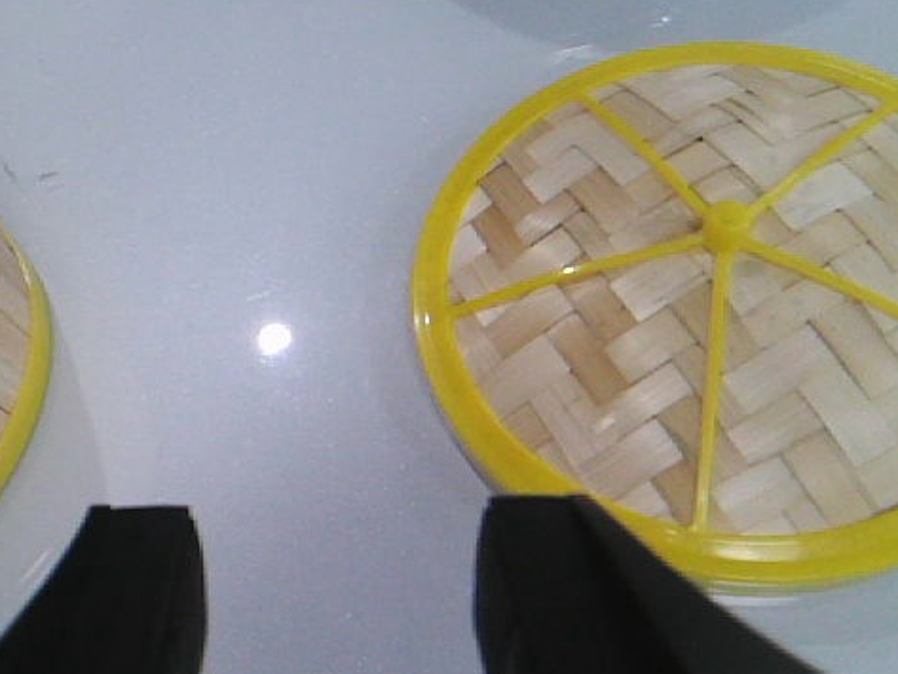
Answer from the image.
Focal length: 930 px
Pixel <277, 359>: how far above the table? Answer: approximately 0.000 metres
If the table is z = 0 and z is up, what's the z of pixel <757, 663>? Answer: approximately 0.247 metres
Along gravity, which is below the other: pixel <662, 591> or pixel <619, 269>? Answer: pixel <619, 269>
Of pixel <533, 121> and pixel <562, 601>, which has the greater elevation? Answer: pixel <562, 601>
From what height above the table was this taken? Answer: approximately 0.332 metres
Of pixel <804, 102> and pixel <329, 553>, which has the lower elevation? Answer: pixel <329, 553>
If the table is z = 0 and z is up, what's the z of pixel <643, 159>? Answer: approximately 0.036 metres
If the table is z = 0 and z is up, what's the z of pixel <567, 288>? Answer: approximately 0.033 metres
